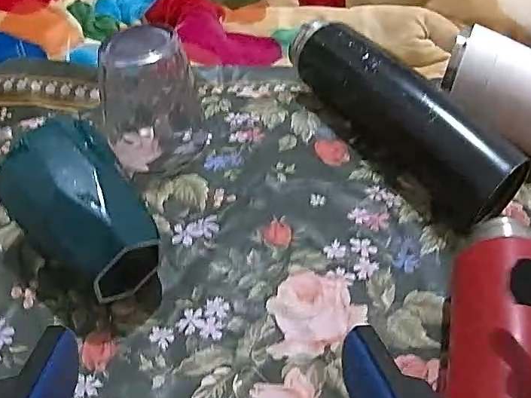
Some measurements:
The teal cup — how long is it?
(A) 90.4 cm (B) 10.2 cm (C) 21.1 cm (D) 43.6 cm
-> (B)
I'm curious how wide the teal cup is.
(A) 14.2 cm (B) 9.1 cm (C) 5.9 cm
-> (C)
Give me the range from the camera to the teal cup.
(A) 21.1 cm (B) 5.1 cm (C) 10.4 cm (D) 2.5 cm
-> (A)
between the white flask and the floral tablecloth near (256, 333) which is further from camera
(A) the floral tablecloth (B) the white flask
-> (B)
